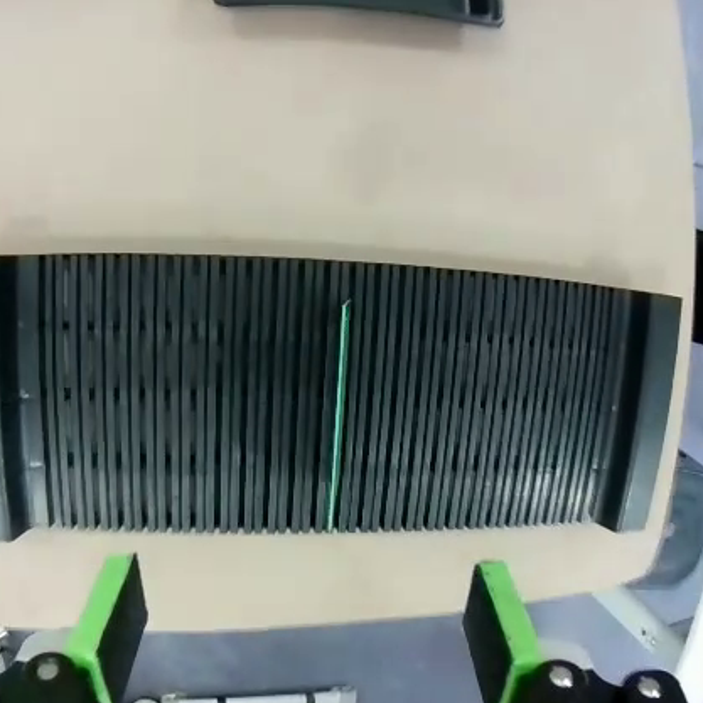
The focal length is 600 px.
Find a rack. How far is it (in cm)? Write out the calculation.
Position in the image: (179, 397)
Edges: (314, 259), (318, 531)
Apparent size = √((318 − 314)² + (531 − 259)²) = 272 px
Physical size ≈ 17.5 cm
Depth = focal length × physical size / apparent size = 600 × 17.5 / 272 = 38.6 cm
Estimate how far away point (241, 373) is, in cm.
36.9
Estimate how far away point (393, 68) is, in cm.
35.6
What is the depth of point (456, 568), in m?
0.435
